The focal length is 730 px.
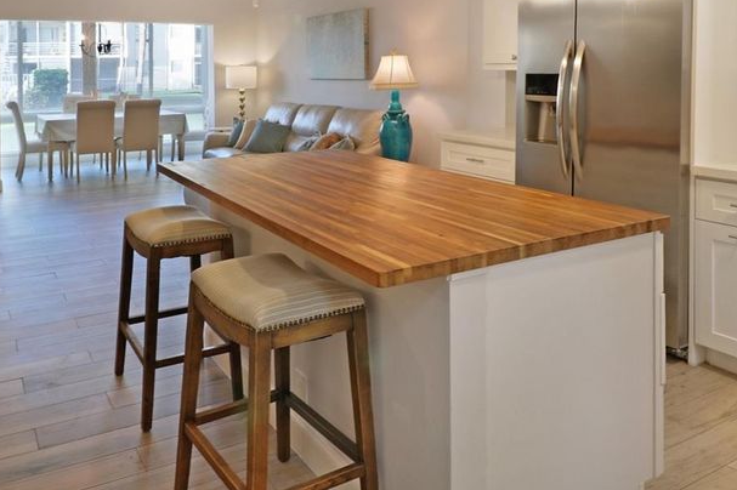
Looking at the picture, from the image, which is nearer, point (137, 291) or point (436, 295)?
point (436, 295)

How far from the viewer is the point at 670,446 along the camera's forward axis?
8.36 ft

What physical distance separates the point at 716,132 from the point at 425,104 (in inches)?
121

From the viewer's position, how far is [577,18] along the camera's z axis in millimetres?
3442

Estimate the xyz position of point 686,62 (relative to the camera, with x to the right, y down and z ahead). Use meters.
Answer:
(1.32, -0.76, 3.02)

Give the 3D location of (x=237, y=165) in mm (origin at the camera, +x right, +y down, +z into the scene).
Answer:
(-543, -331, 2981)

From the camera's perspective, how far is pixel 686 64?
3021 millimetres

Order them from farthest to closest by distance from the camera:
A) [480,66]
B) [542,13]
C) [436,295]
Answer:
1. [480,66]
2. [542,13]
3. [436,295]

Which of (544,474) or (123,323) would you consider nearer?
(544,474)

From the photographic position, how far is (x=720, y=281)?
311 centimetres

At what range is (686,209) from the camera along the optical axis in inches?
124

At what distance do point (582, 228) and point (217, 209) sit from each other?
1664 mm

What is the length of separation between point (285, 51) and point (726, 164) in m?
6.36

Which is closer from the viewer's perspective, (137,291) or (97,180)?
(137,291)

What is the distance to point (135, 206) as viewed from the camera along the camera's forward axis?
686 cm

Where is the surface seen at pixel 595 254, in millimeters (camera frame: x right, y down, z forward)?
(582, 20, 1903)

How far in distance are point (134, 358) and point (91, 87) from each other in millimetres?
8372

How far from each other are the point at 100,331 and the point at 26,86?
7.96 metres

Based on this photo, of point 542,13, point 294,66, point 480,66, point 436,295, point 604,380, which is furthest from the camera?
point 294,66

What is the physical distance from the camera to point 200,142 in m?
11.0

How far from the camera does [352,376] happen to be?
189 cm

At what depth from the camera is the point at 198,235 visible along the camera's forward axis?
8.68 feet

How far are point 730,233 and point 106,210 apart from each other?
5.43 m
